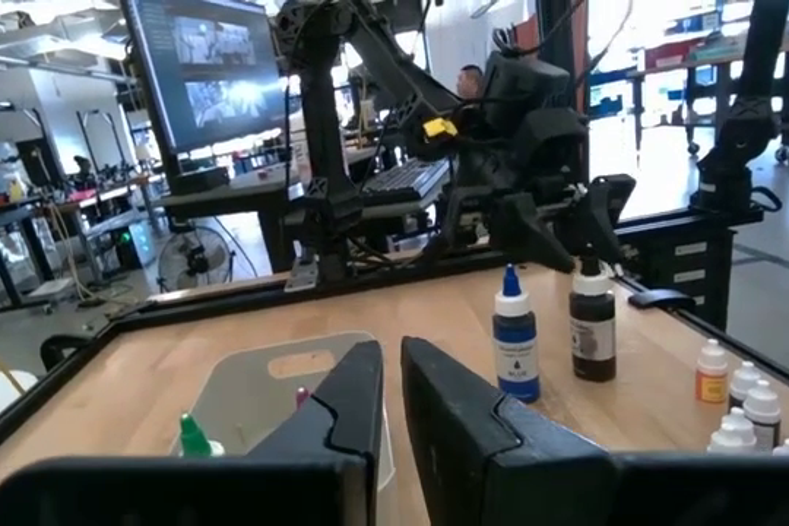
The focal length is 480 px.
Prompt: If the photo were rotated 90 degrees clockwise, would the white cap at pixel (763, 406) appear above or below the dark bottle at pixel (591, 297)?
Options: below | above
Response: below

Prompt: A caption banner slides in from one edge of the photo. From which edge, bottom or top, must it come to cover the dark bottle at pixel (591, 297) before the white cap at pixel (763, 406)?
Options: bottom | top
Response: top

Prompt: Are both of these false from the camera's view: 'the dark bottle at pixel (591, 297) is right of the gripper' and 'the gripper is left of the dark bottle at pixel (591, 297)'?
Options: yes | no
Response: no

